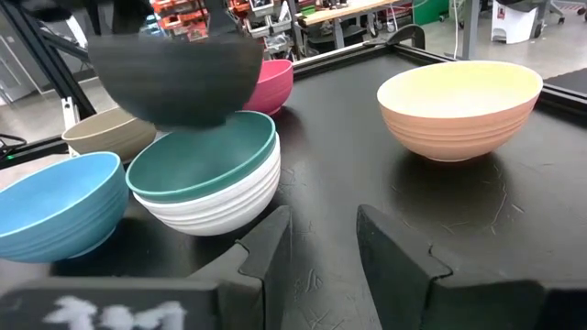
**I'd like to know the width of the black bowl located at (176, 73).
A. 0.041 m
B. 0.069 m**
B

**Give me the range from the camera to the white bowl located at (225, 206).
A. 0.117 m
B. 1.167 m
C. 0.251 m
D. 0.542 m**
C

**The dark green bowl located at (204, 159) is how far from the camera?
A. 0.361 m
B. 0.684 m**
A

**What's the biggest dimension of the black bowl located at (176, 73)?
A. 0.077 m
B. 0.052 m
C. 0.115 m
D. 0.035 m**
C

